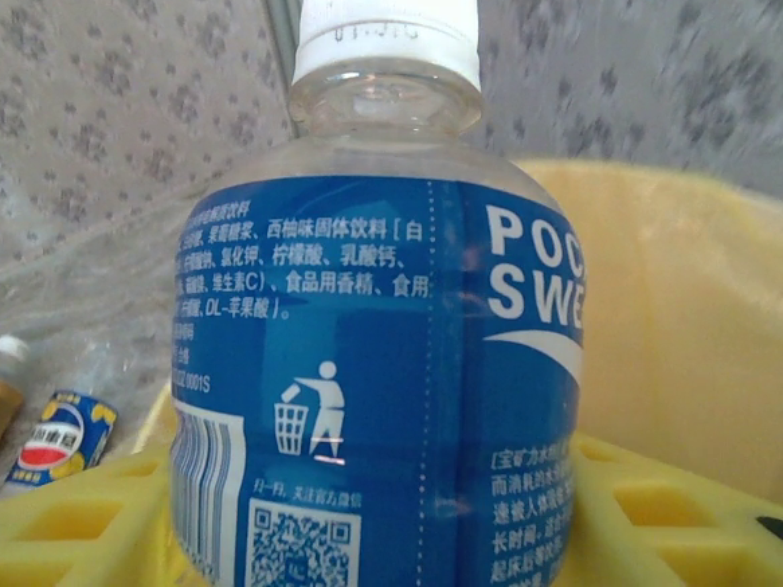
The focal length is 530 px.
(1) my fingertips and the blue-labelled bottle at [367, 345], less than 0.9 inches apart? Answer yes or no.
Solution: no
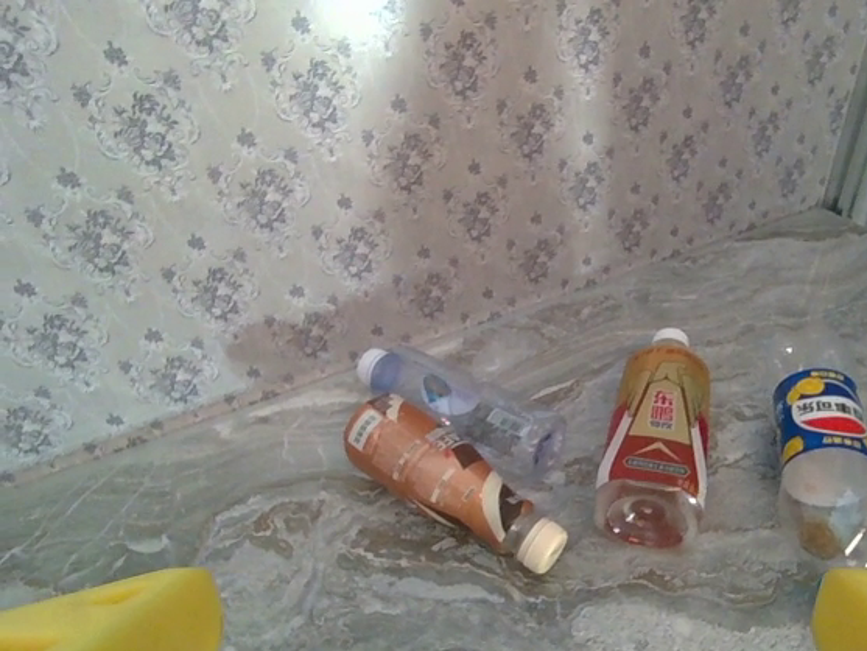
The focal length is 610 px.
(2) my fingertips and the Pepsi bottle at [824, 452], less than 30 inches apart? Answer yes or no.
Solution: yes
